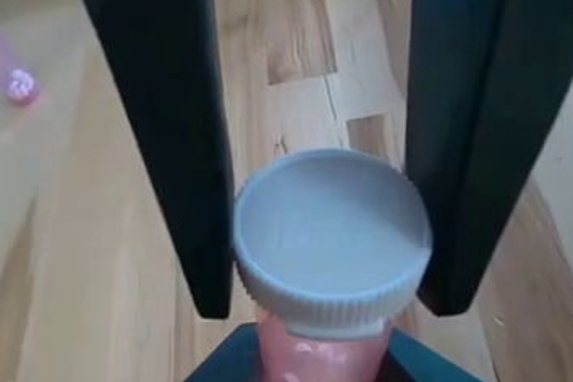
- What's the minimum gripper opening that fits around the white cap seen at (332, 230) in cm?
- 2.5 cm
- I want to know how far the white cap seen at (332, 230) is from the camera. I need it in cm.
- 6.9 cm, roughly.
